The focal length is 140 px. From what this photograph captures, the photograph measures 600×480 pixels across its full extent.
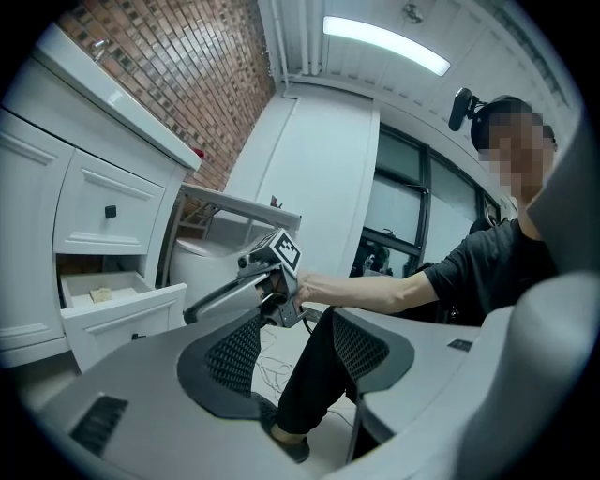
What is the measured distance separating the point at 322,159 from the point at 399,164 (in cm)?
135.8

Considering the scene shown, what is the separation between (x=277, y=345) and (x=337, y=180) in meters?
1.324

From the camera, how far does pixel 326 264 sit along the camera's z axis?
1.141m

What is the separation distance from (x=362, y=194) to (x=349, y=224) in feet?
1.023

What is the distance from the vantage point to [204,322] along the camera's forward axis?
0.242ft

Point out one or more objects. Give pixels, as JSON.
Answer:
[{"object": "open drawer", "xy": [123, 310]}]

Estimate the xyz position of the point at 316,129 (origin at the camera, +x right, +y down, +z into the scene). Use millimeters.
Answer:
(182, -1121, 1246)

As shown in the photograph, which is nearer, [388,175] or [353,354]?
[353,354]

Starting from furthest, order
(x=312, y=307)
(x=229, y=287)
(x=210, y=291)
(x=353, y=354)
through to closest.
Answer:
(x=312, y=307) → (x=210, y=291) → (x=229, y=287) → (x=353, y=354)

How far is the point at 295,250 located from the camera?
249 mm

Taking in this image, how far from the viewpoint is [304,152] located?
122.8cm

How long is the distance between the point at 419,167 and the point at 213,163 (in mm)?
2685

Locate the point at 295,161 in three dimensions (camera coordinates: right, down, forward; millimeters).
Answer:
(-29, -713, 1222)

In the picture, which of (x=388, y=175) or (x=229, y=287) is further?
(x=388, y=175)

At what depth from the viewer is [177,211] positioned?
686 millimetres

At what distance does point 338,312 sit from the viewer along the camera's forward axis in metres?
0.099

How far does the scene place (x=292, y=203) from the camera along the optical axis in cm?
119.3

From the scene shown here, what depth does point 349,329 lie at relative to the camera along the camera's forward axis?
0.086m
